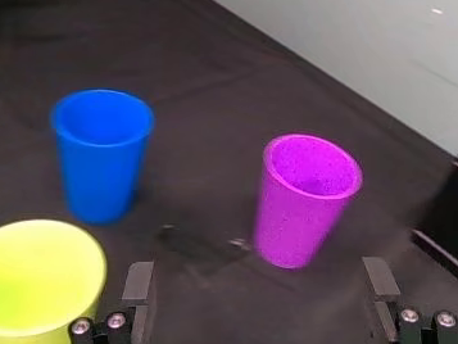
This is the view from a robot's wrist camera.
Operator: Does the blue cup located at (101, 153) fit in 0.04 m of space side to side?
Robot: no
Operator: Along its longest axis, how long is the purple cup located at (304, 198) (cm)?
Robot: About 9.5 cm, I think.
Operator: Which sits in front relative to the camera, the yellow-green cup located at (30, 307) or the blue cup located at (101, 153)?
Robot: The yellow-green cup is closest.
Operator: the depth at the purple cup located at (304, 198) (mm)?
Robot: The purple cup located at (304, 198) sits about 314 mm away.
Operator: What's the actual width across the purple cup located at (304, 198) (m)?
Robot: Just about 0.056 m.
